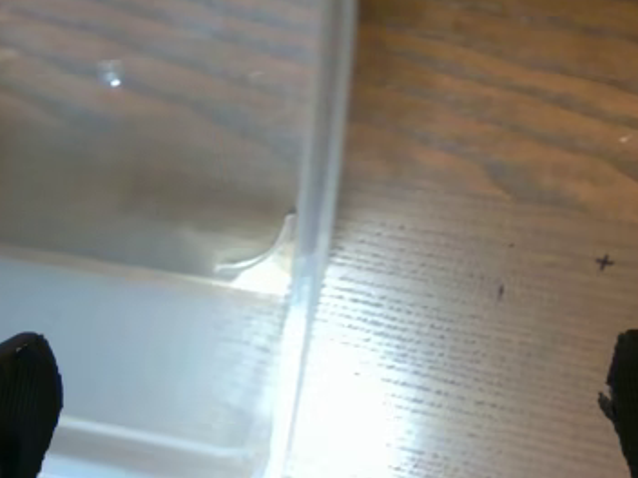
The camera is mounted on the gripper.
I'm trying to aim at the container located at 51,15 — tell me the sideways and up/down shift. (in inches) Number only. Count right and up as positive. -4.2, 1.2
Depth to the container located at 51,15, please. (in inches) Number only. 9.0
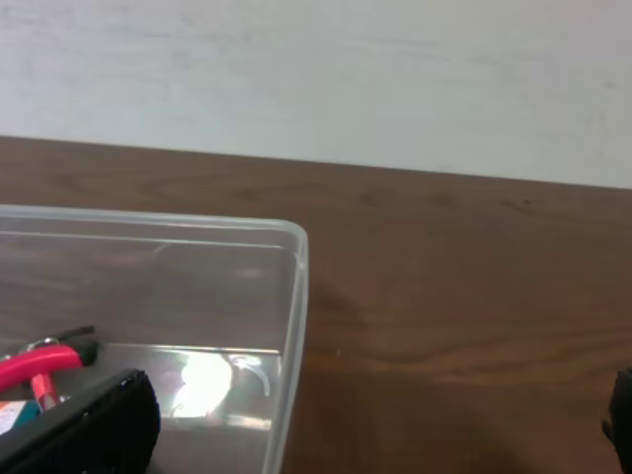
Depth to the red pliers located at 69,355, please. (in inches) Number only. 10.5
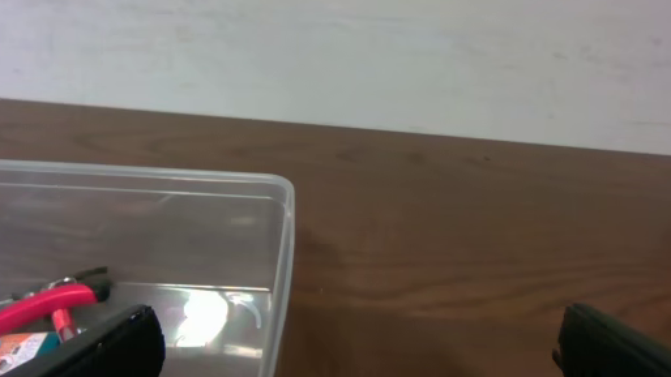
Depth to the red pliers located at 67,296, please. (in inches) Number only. 10.3
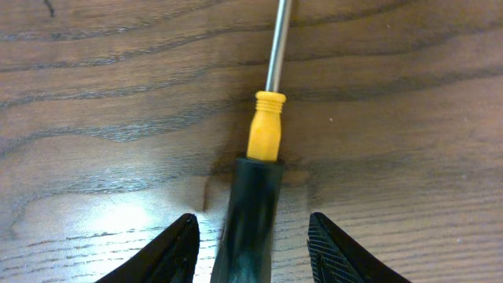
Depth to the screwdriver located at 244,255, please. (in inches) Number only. 3.6
